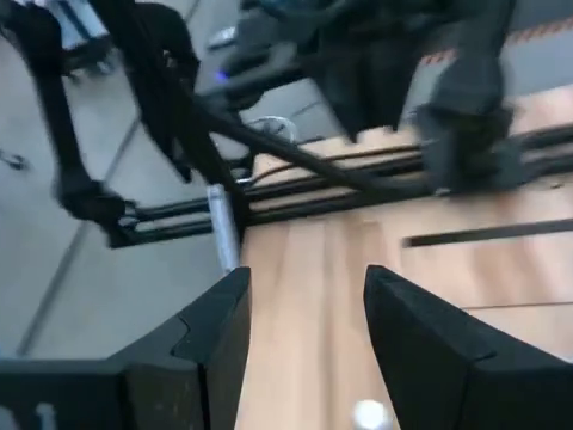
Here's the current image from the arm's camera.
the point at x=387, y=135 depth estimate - 70.4 cm
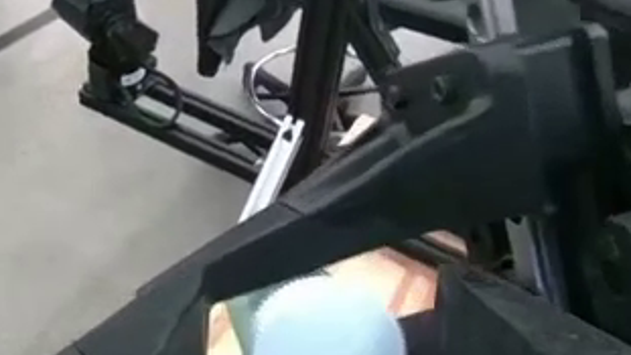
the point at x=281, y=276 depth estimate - 12.3 cm
